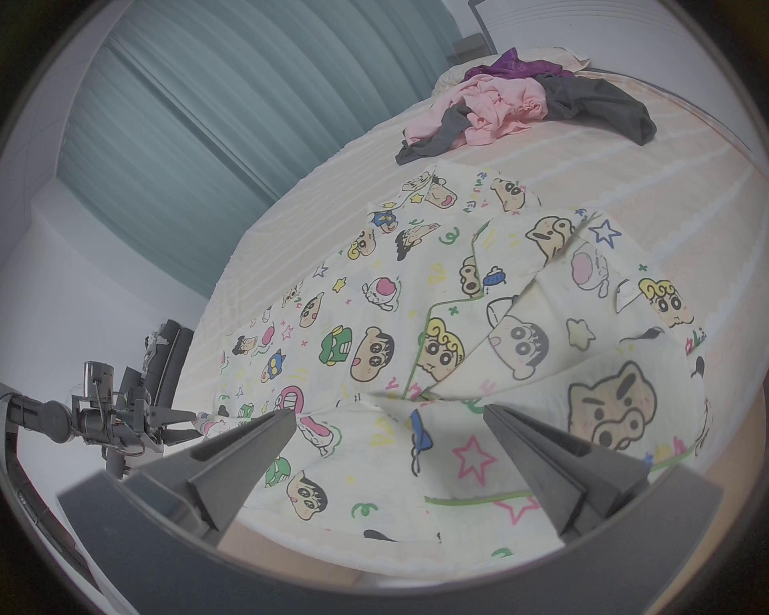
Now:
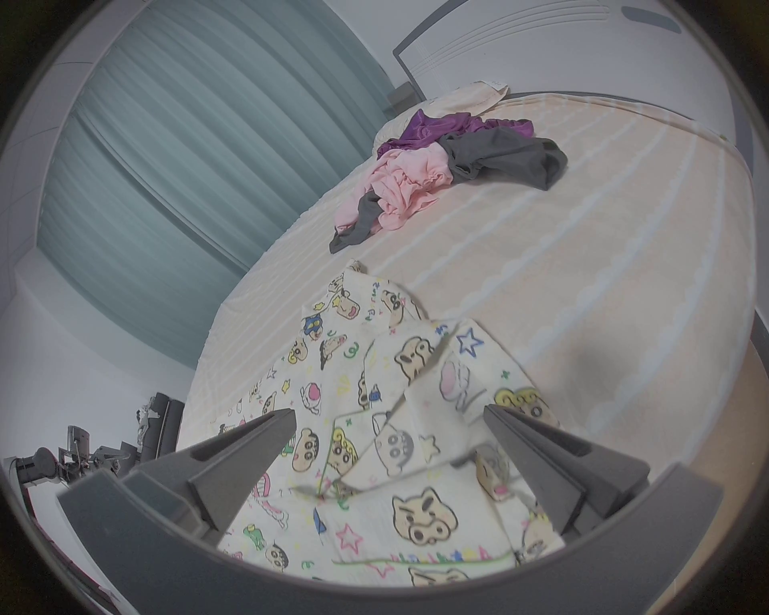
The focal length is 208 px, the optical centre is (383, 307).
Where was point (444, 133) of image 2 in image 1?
[539, 72]
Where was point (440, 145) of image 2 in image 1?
[537, 81]
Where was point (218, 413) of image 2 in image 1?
[237, 326]
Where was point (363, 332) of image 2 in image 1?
[465, 220]
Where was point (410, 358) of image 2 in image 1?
[547, 235]
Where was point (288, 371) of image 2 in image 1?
[344, 268]
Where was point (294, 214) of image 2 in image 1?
[335, 146]
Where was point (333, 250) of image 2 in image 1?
[401, 161]
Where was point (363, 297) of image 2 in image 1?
[463, 187]
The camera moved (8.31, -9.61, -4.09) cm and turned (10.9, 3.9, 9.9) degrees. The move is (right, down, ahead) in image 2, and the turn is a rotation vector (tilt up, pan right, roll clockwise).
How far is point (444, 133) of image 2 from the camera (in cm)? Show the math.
Same point in image 1: (539, 72)
Lens distortion: too large to triangulate
Depth by eye ≈ 33.0 cm
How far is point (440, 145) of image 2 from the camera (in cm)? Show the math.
Same point in image 1: (537, 81)
Lens distortion: too large to triangulate
Depth by eye ≈ 33.2 cm
